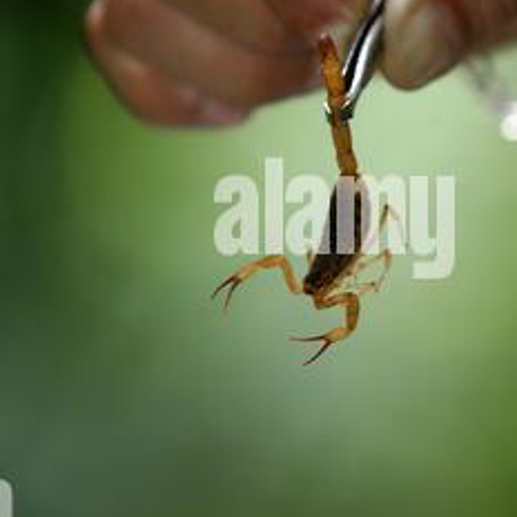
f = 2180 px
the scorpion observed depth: 44.5 cm
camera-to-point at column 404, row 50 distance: 45.9 cm
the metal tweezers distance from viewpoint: 44.6 cm
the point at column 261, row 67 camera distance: 59.8 cm
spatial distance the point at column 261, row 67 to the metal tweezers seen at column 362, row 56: 15.5 cm
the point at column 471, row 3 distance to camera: 47.8 cm
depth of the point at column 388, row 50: 45.9 cm
